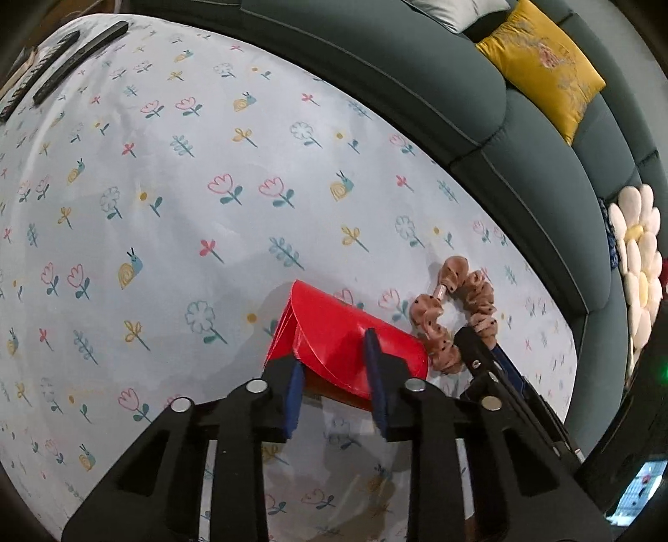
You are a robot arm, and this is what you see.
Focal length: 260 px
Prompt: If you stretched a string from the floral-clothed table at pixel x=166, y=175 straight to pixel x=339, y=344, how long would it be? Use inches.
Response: Around 5.4 inches.

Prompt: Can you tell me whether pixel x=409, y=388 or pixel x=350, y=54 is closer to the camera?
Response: It looks like pixel x=409, y=388 is nearer.

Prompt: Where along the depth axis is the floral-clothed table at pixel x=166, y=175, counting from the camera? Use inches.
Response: I'd say 4.8 inches.

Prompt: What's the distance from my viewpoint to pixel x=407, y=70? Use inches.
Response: Close to 15.1 inches.

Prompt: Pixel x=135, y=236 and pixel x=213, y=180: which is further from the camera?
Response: Pixel x=213, y=180 sits farther back.

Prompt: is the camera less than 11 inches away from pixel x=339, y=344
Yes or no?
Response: yes

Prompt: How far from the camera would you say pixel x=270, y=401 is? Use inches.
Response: Looks like 2.9 inches.

